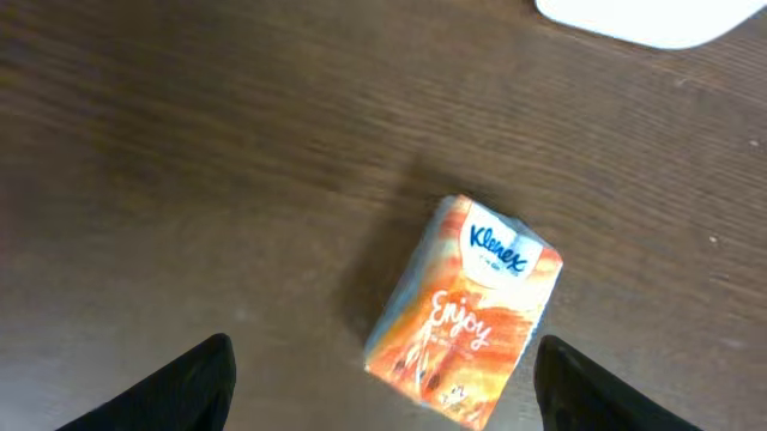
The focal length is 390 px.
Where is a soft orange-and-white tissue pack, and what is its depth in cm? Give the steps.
Location: (485, 259)
Edges: (402, 277), (527, 342)
Size in pixels = √((527 − 402)² + (342 − 277)²) = 141 px
True size ≈ 5.2 cm
Depth = focal length × true size ÷ size in pixels = 390 × 5.2 ÷ 141 = 14.4 cm
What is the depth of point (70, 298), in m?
0.156
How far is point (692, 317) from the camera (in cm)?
18.0
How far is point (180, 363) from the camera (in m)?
0.076
